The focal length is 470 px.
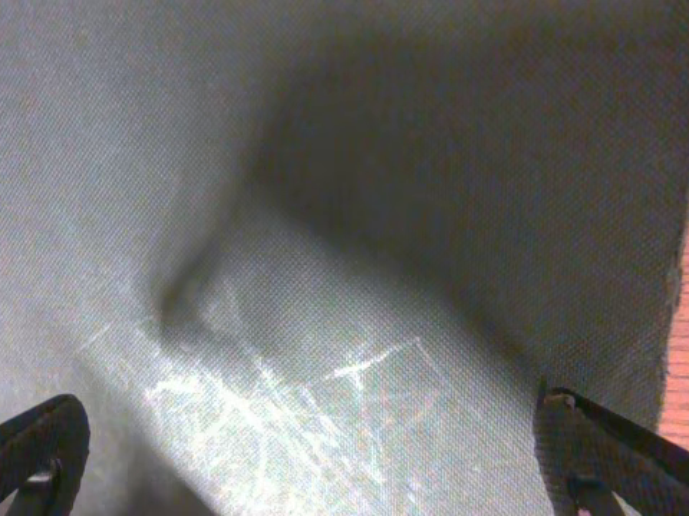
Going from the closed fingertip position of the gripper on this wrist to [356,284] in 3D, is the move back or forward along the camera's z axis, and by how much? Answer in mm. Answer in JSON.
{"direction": "forward", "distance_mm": 84}

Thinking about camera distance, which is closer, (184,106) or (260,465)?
(184,106)

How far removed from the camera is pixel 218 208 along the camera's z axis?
0.611ft

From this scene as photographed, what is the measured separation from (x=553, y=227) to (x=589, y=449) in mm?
99

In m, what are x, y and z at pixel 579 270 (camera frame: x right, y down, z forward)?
(0.080, 0.004, 0.165)

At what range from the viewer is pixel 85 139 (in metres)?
0.194

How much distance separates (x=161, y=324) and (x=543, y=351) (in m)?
0.156

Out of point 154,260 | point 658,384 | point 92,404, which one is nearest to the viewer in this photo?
point 658,384

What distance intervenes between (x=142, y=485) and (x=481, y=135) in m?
0.225

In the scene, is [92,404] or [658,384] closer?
[658,384]

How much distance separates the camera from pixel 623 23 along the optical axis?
0.484 ft

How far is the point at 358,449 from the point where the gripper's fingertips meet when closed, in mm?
114

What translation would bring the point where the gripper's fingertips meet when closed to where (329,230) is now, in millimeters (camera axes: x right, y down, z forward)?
(2, -45, 83)

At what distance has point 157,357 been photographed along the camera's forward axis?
20.7cm

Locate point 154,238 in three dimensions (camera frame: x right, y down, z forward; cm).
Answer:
(-8.3, -0.8, 19.7)

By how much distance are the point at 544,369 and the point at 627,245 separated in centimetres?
5.1

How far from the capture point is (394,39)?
0.159 m

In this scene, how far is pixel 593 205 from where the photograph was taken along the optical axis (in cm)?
16.0

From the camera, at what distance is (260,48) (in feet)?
0.554

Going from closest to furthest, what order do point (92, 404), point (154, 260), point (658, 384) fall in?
point (658, 384)
point (154, 260)
point (92, 404)

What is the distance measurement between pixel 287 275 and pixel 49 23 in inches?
5.84

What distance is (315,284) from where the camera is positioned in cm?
18.2

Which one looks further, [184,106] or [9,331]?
[9,331]

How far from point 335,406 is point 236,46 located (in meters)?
0.148

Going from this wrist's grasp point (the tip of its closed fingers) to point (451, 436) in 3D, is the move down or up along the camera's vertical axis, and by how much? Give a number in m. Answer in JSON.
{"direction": "down", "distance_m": 0.035}

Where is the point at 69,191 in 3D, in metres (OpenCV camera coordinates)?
(-0.125, -0.030, 0.202)

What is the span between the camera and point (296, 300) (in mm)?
185
